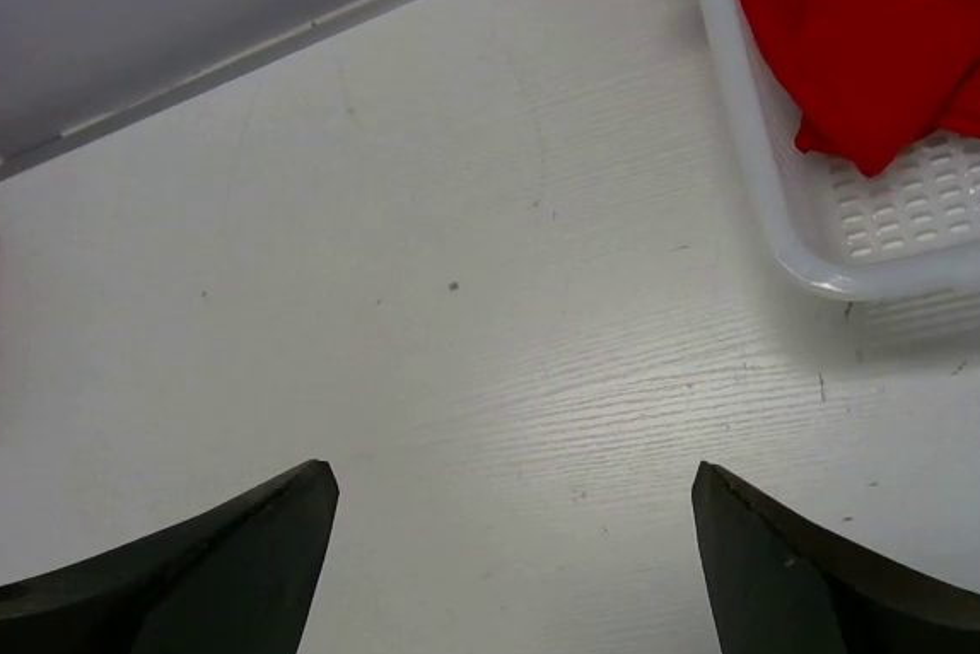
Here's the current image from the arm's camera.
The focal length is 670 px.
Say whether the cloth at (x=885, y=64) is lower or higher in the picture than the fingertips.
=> Higher
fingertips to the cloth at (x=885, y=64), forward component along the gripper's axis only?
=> Approx. 0.25m
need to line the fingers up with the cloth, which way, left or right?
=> Right
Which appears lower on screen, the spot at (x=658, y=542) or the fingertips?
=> The spot at (x=658, y=542)
